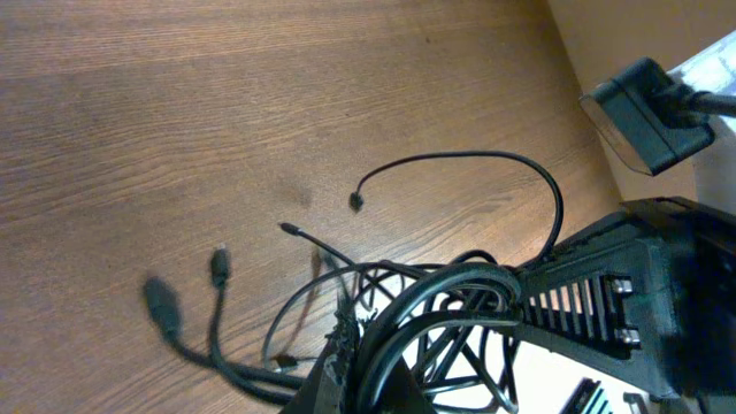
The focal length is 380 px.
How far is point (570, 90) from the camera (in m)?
0.761
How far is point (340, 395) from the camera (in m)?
0.060
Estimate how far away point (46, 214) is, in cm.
26.6
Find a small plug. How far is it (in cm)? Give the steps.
Position in the image: (221, 258)
Edges: (220, 247), (220, 288)
Span in pixels = 288 - 247 = 41 px
Real span ≈ 3.5 cm
Depth = focal length × real span / span in pixels = 380 × 3.5 / 41 = 32.4 cm
